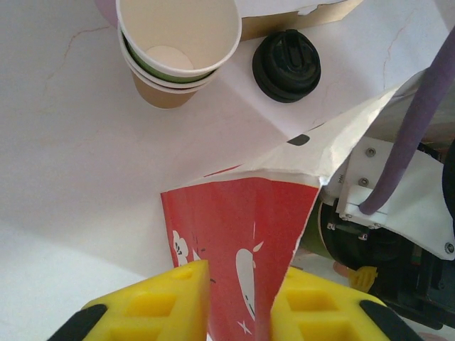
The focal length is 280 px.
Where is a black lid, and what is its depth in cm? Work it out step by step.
Position in the image: (286, 65)
Edge pixels: (264, 39), (308, 93)
Span in the image = sqrt((308 - 264)^2 + (93 - 39)^2) = 70 px
Actual span: about 8.6 cm
Distance = focal length * actual span / span in the image = 280 * 8.6 / 70 = 34.4 cm
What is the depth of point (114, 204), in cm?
29.1
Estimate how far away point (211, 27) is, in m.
0.234
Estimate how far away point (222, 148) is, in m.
0.334
